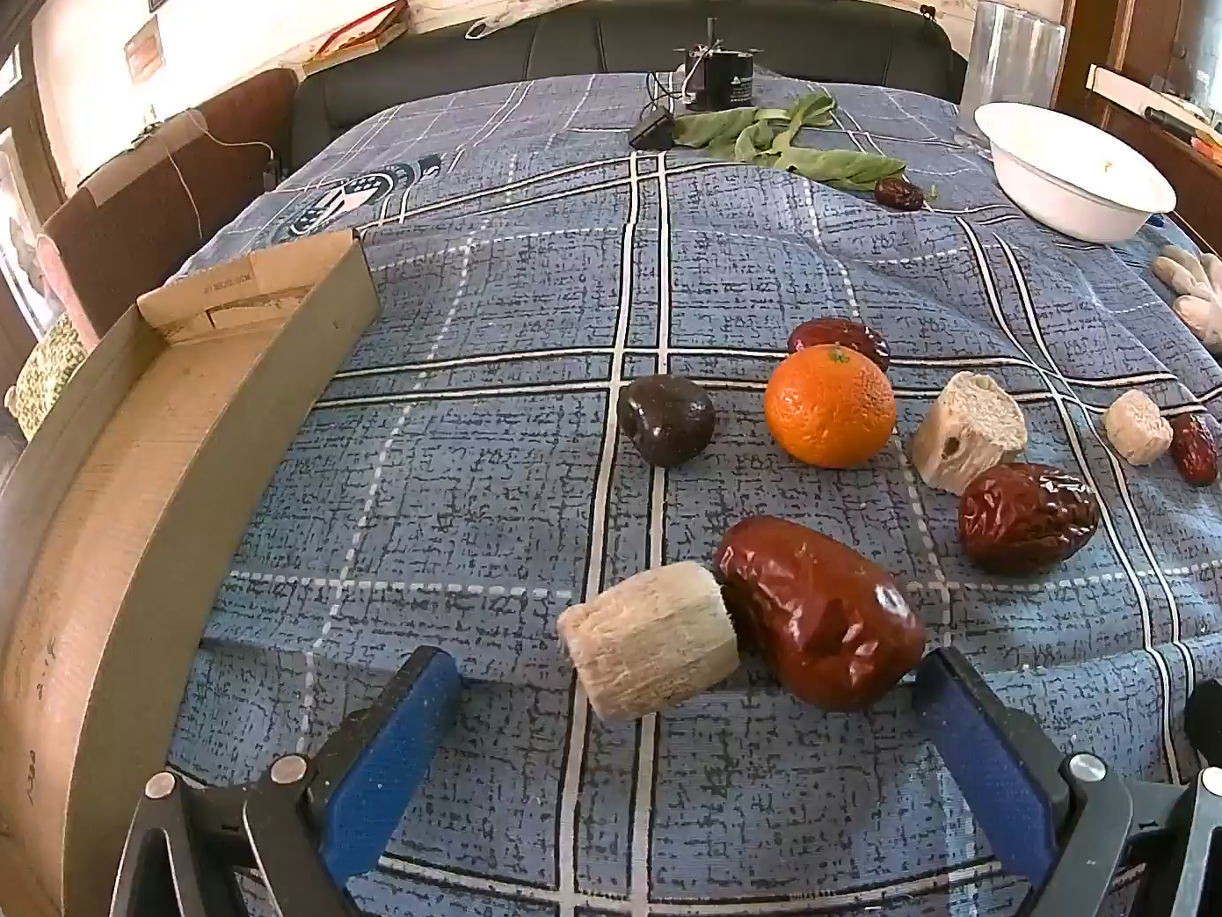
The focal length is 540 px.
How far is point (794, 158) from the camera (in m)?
0.251
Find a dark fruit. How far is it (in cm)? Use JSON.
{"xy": [667, 418], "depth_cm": 13.7}
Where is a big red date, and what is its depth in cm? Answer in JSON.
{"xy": [819, 612], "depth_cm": 9.3}
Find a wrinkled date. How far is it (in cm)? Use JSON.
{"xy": [1028, 518], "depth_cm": 11.2}
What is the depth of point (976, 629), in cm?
11.4
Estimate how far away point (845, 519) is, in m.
0.134
